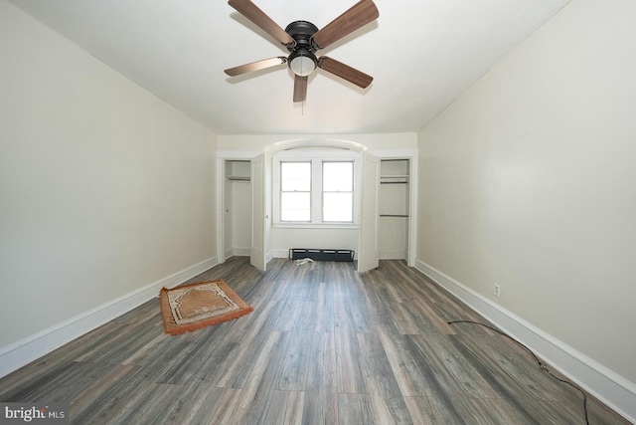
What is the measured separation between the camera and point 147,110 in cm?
250

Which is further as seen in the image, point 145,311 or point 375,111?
point 375,111

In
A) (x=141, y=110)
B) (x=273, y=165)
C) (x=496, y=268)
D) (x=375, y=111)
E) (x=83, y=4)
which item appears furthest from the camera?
(x=273, y=165)

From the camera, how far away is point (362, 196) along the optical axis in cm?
356

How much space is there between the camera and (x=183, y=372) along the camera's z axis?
143 cm

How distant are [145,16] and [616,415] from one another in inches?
157

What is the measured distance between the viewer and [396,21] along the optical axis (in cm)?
155

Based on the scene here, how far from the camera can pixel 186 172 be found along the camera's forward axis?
318cm

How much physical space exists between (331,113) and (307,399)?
3221 mm

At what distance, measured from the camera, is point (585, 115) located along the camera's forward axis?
1.33 meters

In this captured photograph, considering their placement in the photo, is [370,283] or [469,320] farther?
[370,283]

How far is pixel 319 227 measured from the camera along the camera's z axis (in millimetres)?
4613

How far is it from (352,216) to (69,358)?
4.19m

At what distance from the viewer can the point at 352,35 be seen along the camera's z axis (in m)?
1.69

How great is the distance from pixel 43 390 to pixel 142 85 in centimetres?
287

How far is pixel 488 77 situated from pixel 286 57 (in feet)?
6.81

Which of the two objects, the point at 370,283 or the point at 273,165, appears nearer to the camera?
the point at 370,283

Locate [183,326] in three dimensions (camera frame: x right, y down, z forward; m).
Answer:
(-1.27, 1.08, 1.92)

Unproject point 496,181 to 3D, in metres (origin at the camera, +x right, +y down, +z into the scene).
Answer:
(1.79, -0.31, 2.04)

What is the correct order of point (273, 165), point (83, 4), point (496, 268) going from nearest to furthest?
point (83, 4)
point (496, 268)
point (273, 165)

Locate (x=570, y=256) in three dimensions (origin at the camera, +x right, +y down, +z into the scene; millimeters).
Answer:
(1756, 304, 1409)

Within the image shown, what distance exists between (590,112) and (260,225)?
380 cm

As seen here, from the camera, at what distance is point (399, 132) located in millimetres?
3910
